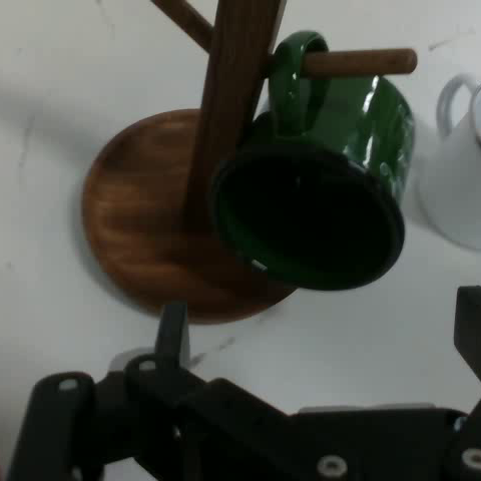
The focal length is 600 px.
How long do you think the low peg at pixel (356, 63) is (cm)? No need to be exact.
4 centimetres

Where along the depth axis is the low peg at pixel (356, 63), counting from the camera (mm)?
238 millimetres

